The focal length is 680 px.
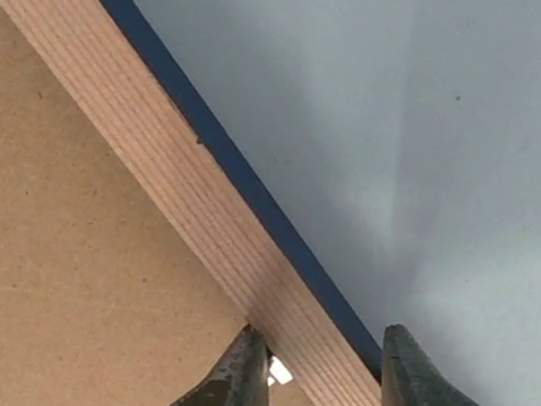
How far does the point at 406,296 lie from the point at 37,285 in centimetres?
8.6

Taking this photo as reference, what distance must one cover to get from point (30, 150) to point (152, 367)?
2.28 inches

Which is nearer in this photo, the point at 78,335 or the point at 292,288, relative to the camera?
the point at 292,288

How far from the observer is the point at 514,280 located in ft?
0.495

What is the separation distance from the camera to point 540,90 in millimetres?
136

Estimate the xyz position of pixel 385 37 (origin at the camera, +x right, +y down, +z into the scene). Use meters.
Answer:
(0.023, -0.032, 0.136)

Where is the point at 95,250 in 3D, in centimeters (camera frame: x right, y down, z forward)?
(-3.9, 1.1, 15.7)

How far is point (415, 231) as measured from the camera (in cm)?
14.9

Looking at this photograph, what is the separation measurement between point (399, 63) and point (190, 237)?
54 mm

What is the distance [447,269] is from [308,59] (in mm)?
56

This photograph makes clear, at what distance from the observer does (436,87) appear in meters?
0.138

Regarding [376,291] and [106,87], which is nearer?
[106,87]

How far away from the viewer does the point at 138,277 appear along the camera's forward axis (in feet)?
0.521

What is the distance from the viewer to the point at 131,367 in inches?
6.60

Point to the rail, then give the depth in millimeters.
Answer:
[115, 87], 128 millimeters

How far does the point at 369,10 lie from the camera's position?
0.134 metres

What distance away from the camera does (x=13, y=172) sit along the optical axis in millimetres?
152
